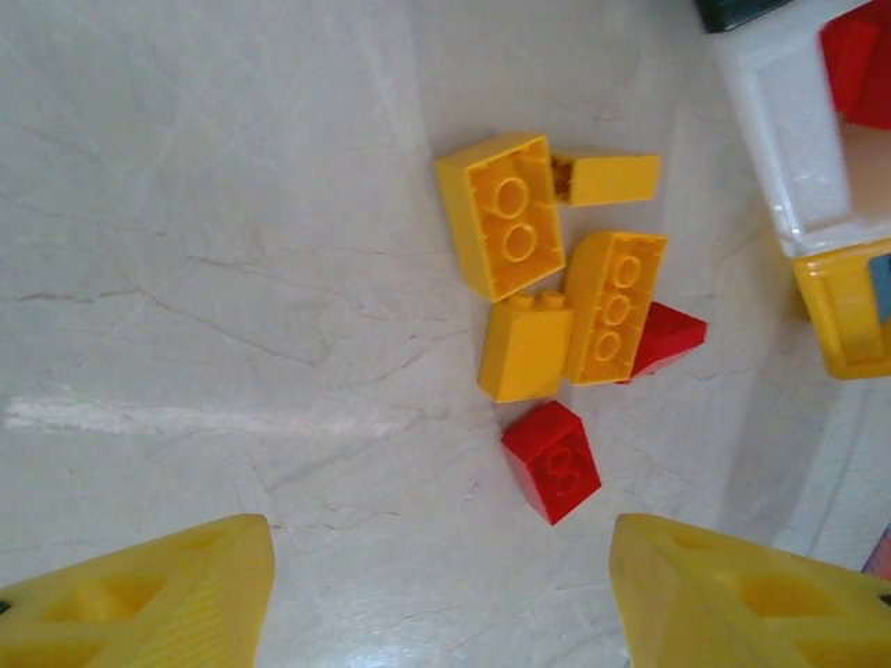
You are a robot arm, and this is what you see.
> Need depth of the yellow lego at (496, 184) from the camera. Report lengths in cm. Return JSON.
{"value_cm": 17.2}
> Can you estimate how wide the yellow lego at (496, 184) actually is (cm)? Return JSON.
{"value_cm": 3.6}
